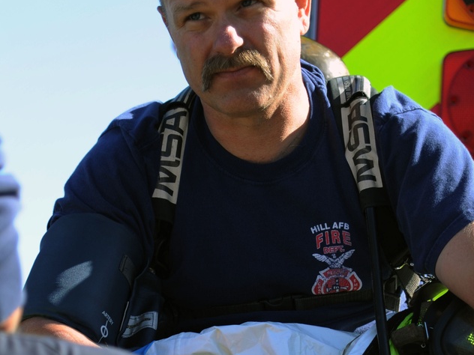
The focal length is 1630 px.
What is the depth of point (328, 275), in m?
1.948
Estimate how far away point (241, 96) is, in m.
1.968
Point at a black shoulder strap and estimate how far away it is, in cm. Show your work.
Pixel: (370, 177)
Edges: (343, 78), (409, 298)
Span in the image = √((409 - 343)² + (298 - 78)²) = 230 px
Real span ≈ 27.3 cm
Depth = focal length · real span / span in the image = 1630 · 27.3 / 230 = 193.5 cm
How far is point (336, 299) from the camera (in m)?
1.941
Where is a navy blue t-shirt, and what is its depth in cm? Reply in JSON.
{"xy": [279, 208], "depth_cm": 196.8}
